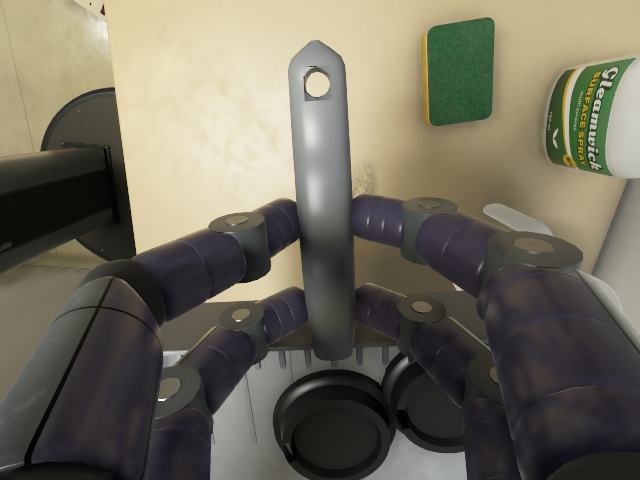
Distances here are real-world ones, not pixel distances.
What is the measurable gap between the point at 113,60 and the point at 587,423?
0.480 m

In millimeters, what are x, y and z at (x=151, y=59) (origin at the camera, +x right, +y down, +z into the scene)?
(-187, -201, 375)

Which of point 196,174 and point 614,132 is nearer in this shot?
point 614,132

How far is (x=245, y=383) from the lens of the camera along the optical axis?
0.725 feet

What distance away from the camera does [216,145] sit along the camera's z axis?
40.6 cm

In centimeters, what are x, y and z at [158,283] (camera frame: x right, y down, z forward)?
(-4.3, 1.2, 8.9)

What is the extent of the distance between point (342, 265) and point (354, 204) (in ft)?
0.083

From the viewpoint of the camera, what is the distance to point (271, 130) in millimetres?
398

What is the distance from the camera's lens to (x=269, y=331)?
0.141 metres

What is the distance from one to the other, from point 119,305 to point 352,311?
0.099 metres

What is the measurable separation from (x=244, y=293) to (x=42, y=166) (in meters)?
0.700

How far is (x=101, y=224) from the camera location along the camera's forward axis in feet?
3.448

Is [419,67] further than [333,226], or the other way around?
[419,67]

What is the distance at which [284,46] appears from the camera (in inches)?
14.48

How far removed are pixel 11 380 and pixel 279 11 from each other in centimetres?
103.7

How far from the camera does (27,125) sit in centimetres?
126.8

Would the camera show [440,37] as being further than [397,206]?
Yes

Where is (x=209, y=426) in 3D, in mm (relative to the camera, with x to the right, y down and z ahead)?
(-34, 57, 104)

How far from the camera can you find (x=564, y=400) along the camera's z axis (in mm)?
46

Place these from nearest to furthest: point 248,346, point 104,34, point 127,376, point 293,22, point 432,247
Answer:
point 127,376, point 432,247, point 248,346, point 293,22, point 104,34

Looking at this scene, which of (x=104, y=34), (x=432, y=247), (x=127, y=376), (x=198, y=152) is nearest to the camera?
(x=127, y=376)

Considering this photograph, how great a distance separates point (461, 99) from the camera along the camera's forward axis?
1.160ft

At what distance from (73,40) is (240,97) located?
1211 mm
